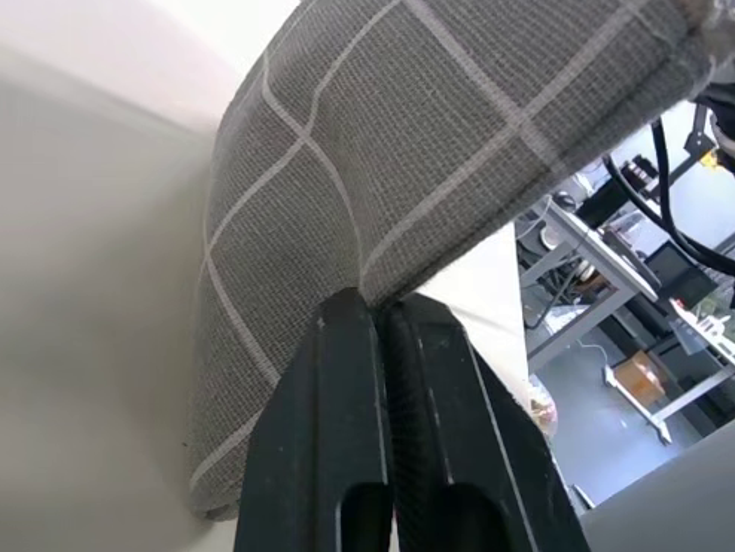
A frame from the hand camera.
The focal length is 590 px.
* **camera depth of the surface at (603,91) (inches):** 3
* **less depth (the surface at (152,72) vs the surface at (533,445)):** surface at (533,445)
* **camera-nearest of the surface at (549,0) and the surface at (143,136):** surface at (549,0)
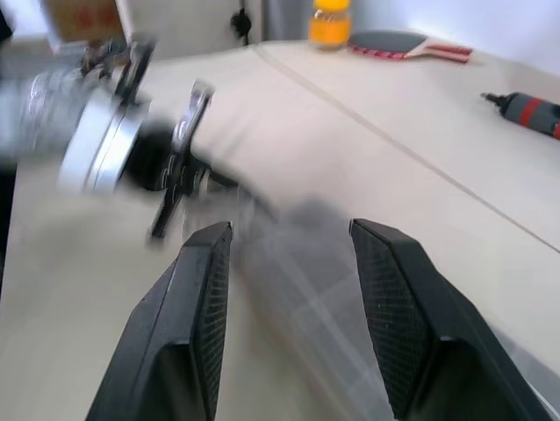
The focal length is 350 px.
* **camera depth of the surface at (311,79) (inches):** 22
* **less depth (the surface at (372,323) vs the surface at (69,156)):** surface at (372,323)
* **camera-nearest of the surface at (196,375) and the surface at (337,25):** surface at (196,375)
